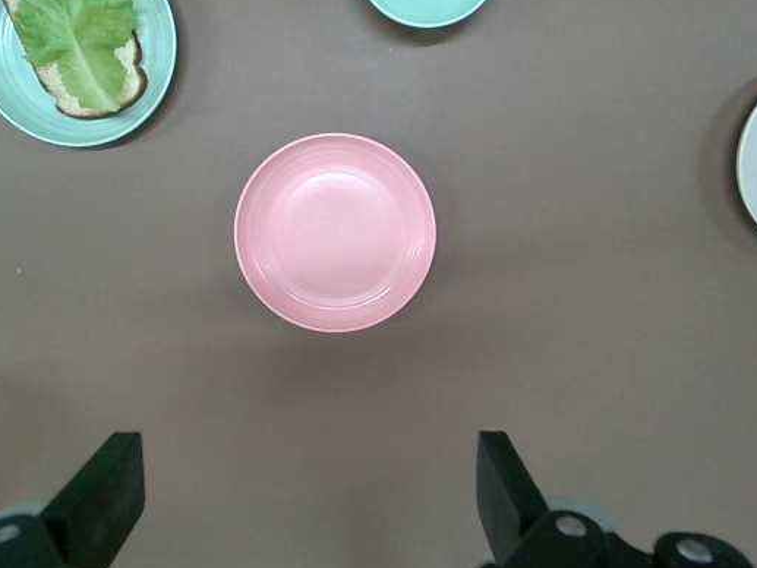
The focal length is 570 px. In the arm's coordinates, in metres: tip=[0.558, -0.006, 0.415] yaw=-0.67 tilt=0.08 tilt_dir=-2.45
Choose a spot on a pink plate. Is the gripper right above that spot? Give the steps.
Pink plate: at (334, 217)
Where the gripper would land: (343, 224)
Offset right in the image ≈ -0.008 m
Offset up in the image ≈ 0.007 m
Image right, in the arm's axes = (cos(yaw), sin(yaw)) = (cos(-0.67), sin(-0.67)) = (0.784, -0.621)
Image up, in the arm's axes = (-sin(yaw), cos(yaw)) = (0.621, 0.784)
Move = offset right * image right + offset up * image up = -0.008 * (0.784, -0.621) + 0.007 * (0.621, 0.784) = (-0.002, 0.010) m
Goal = tip + move = (0.558, -0.006) + (-0.002, 0.010) = (0.556, 0.004) m
Length of the move = sqrt((-0.002)^2 + 0.010^2) = 0.010 m
Lined up (within 0.02 m)? 0.010 < 0.02, so yes
